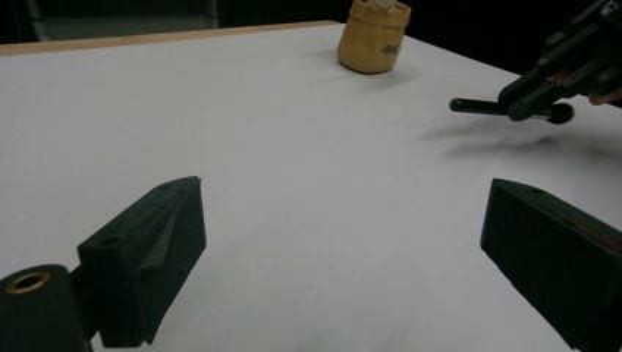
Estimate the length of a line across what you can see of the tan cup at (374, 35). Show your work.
Physical span ≈ 7.5 cm
Edges: (346, 26), (401, 44)
Apparent span = √((401 - 346)² + (44 - 26)²) = 58 px
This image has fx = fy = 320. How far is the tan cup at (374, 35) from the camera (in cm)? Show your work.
Distance = focal length × physical span / apparent span = 320 × 7.5 / 58 = 41.4 cm
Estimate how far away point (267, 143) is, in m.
0.26
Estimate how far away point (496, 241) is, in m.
0.09
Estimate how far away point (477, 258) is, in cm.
19.1
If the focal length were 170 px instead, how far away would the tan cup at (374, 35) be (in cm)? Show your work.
Distance = focal length × physical span / apparent span = 170 × 7.5 / 58 = 22.0 cm
